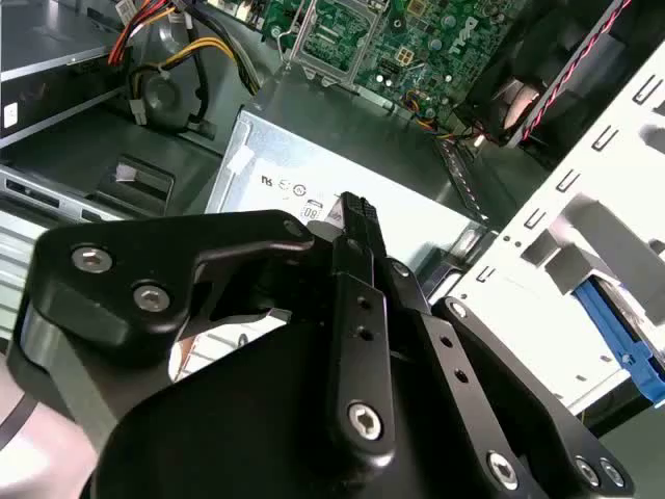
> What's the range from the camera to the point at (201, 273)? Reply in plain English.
Its depth is about 8.8 cm.
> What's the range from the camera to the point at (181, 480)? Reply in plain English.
Its depth is about 5.2 cm.
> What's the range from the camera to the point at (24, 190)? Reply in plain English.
Its depth is about 20.8 cm.
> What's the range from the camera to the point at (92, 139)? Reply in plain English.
Its depth is about 27.7 cm.
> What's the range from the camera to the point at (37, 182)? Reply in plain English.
Its depth is about 20.7 cm.
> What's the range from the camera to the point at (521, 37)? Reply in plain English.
Its depth is about 23.5 cm.
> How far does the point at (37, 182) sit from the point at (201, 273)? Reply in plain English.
They're about 17.5 cm apart.
